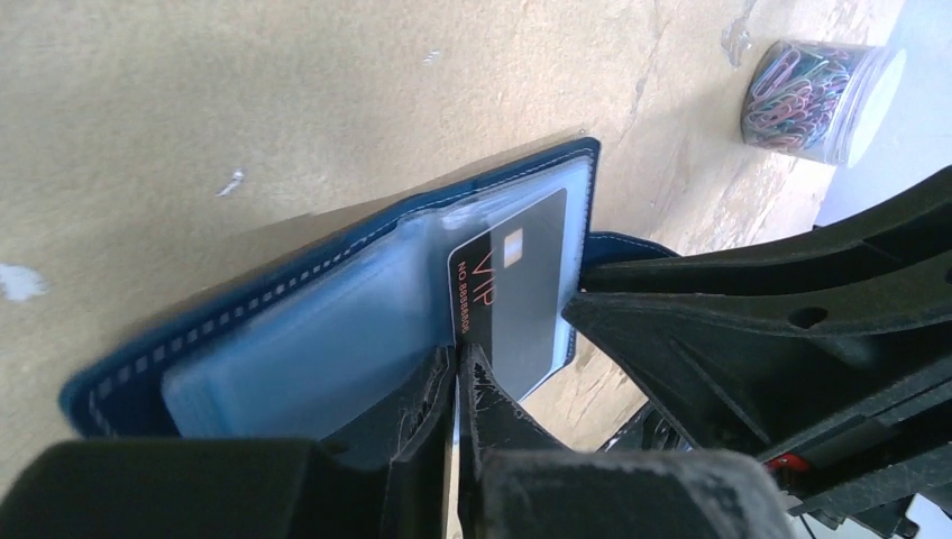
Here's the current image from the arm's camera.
Right now, the wallet at pixel <447, 272> is 3.0 centimeters from the gripper tips.
To be level with the black VIP card at pixel <506, 263>, the gripper must still advance 2.2 centimeters.
Relative to the end effector, the black VIP card at pixel <506, 263> falls on the right.
